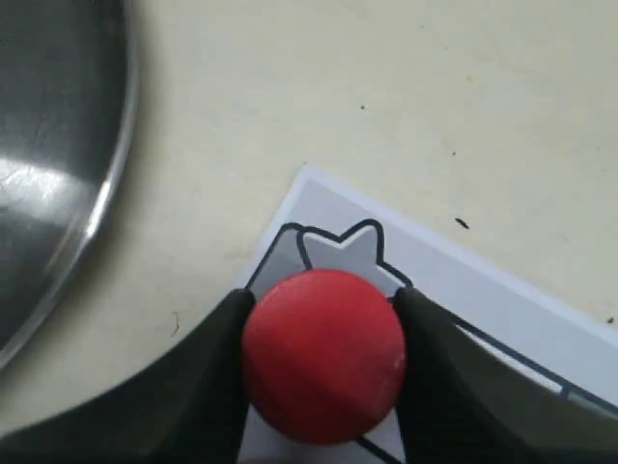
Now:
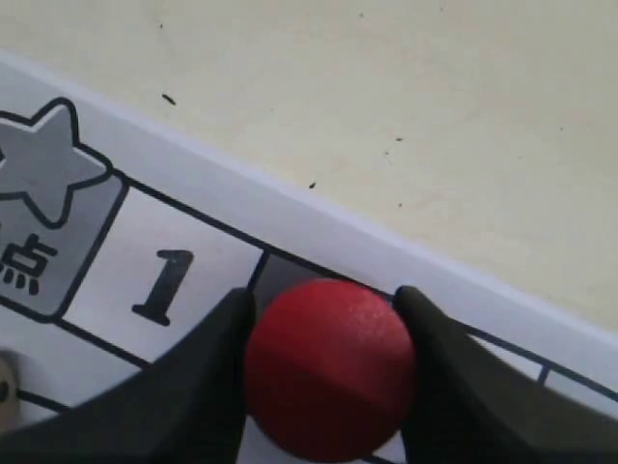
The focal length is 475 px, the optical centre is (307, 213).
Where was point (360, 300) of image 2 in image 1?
moved
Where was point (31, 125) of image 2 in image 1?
[340, 242]
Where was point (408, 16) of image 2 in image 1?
out of view
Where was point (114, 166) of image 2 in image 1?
[412, 285]
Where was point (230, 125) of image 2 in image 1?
[522, 250]
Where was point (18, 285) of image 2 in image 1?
hidden
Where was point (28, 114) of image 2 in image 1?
[338, 232]
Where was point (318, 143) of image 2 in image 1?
[612, 272]
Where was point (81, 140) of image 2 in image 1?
[385, 259]
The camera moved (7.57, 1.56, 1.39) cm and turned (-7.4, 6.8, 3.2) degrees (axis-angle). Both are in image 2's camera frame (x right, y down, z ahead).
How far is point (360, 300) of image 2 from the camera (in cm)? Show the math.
Same point in image 1: it moved, so can't triangulate
Depth by eye: about 9.6 cm
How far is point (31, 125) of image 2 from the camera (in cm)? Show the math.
Same point in image 1: (340, 242)
Lens distortion: small
Corrected for the turn = (340, 242) rotated by (7.4, -6.8, -3.2) degrees = (283, 180)
Disparity in x = 283 - 31 = 252 px
Pixels from centre = 283 - 307 = -24 px
Depth = (focal length * move right - pixels from centre * move ahead) / disparity = (475 * 7.57 - (-24) * 1.39) / 252 = (3595.75 - (-33.36)) / 252 = 3629.11 / 252 = 14.4 cm
